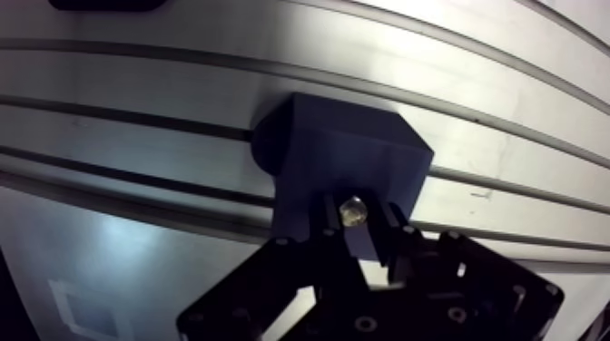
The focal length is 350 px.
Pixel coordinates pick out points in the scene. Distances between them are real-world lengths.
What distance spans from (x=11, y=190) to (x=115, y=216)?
0.393 ft

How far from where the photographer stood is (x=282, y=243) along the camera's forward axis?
129 mm

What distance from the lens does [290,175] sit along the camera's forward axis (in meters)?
0.174

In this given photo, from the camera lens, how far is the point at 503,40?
203 millimetres

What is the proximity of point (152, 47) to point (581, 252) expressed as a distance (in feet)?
1.562

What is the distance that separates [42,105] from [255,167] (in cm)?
18.8

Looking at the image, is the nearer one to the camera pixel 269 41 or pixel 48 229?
pixel 269 41

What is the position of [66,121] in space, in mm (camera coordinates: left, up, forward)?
(178, 41, 232)

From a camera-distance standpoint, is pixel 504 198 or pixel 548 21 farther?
pixel 504 198

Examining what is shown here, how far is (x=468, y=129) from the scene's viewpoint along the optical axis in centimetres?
23.4

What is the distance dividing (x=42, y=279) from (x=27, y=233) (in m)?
0.064

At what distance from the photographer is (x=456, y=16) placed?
0.653 feet

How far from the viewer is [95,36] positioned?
20.5cm

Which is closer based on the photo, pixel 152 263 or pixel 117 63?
pixel 117 63

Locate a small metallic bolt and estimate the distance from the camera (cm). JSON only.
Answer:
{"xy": [352, 212], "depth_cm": 17.4}

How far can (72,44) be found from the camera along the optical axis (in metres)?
0.210

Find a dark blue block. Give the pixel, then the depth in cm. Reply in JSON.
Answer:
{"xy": [345, 159], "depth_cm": 17.1}

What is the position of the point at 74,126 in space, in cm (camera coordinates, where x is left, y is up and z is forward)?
(17.1, 3.7, 23.4)

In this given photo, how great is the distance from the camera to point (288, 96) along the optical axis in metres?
0.226

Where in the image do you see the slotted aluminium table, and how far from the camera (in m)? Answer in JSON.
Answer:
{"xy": [508, 136], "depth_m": 0.236}
